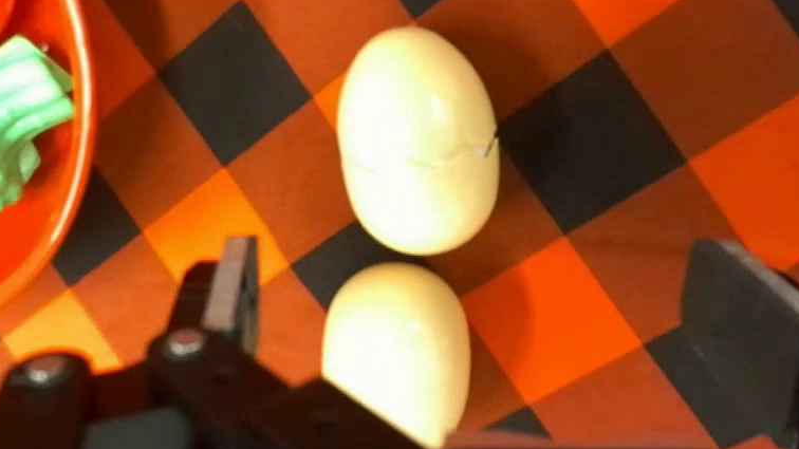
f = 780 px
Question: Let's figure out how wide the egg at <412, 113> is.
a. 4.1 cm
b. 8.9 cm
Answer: a

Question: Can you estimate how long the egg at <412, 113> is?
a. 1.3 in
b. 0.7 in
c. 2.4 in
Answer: c

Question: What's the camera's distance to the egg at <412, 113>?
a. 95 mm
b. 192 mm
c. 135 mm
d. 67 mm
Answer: b

